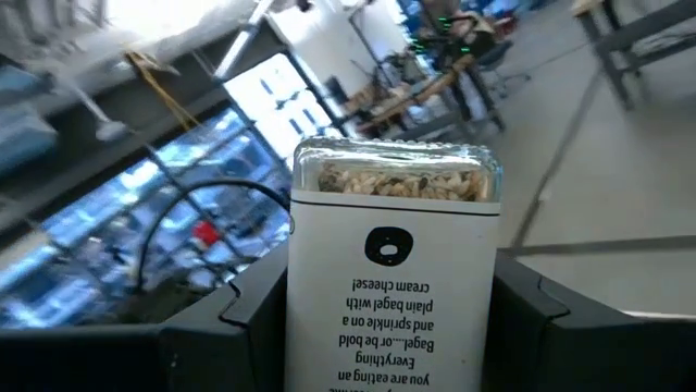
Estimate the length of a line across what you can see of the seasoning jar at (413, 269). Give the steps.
Physical size ~ 4.1 cm
Edge pixels: (288, 263), (493, 273)
Size in the image = sqrt((493 - 288)**2 + (273 - 263)**2) = 205 px
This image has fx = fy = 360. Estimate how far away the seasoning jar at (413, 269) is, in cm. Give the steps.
Depth = focal length * physical size / size in the image = 360 * 4.1 / 205 = 7.2 cm
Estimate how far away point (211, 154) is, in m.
4.488
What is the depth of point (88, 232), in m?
3.925
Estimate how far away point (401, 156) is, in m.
0.072
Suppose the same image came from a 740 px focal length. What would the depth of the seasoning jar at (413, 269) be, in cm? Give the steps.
Depth = focal length * physical size / size in the image = 740 * 4.1 / 205 = 14.8 cm
